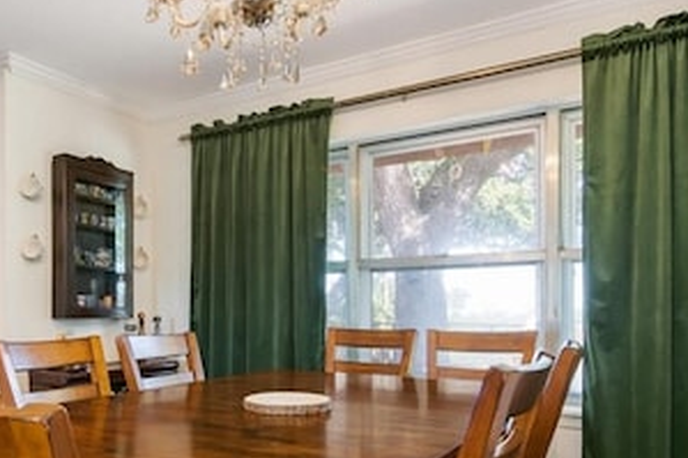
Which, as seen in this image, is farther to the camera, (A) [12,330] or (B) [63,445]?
(A) [12,330]

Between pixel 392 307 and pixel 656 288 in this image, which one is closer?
pixel 656 288

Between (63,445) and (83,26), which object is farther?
(83,26)

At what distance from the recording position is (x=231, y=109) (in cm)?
370

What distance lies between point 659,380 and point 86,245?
2.70 m

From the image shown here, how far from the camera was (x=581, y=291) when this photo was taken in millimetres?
2945

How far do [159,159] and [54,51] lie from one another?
1.01m

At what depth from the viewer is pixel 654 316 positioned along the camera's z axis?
2580 mm

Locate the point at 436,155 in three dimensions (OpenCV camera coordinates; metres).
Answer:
(0.40, -0.33, 3.33)

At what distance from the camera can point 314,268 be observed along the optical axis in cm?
322

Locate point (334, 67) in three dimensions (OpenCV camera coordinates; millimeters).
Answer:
(-91, -795, 3411)

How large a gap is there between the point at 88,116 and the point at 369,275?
5.96ft

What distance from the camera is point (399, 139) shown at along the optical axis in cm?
338

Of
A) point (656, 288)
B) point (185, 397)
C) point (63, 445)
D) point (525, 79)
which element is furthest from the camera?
point (525, 79)

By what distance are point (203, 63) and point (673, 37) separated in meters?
1.99

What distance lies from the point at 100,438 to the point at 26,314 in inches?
82.0

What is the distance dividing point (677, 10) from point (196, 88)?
2.19 m

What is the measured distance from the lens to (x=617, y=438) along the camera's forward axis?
2582 mm

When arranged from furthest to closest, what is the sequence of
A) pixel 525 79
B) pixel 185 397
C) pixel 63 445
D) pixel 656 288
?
pixel 525 79 > pixel 656 288 > pixel 185 397 > pixel 63 445

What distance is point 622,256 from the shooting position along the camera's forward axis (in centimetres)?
270

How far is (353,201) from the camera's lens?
3.43 metres

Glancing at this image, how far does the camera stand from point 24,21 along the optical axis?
2678 mm

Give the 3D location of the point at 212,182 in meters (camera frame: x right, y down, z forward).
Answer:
(-0.76, -0.26, 3.53)
